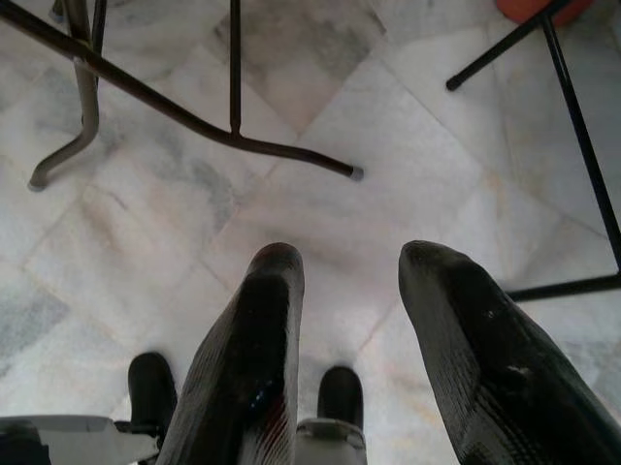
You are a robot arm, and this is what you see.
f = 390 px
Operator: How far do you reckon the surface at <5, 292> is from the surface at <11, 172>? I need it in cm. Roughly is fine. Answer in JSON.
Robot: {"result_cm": 24}
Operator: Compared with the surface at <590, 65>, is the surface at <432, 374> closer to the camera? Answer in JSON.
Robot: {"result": true}
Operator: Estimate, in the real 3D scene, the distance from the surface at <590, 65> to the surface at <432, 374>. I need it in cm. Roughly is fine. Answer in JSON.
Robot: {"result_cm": 99}
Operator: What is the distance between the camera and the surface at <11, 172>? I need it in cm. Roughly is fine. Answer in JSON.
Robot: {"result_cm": 79}
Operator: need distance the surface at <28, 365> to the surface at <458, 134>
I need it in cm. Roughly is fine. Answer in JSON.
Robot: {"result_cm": 89}
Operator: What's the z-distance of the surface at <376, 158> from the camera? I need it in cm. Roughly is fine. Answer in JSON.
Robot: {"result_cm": 74}
